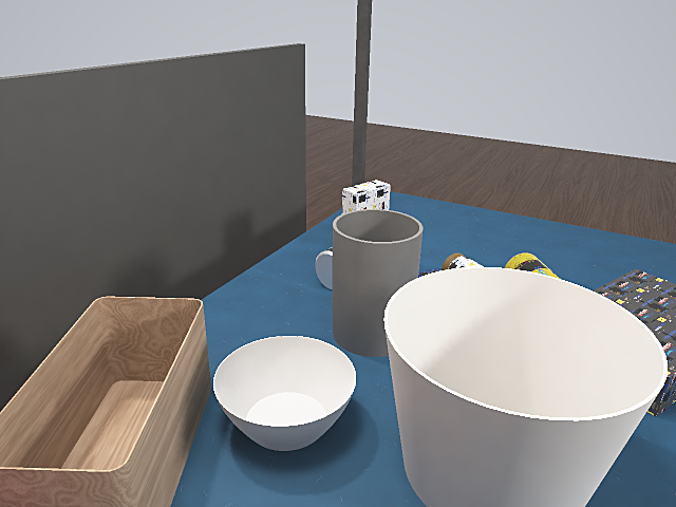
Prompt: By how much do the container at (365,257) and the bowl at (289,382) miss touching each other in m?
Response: 0.079 m

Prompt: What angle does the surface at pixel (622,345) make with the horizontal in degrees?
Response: 80°

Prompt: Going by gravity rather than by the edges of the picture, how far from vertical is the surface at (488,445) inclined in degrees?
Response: 10°

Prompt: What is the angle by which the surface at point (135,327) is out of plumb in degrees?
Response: 0°

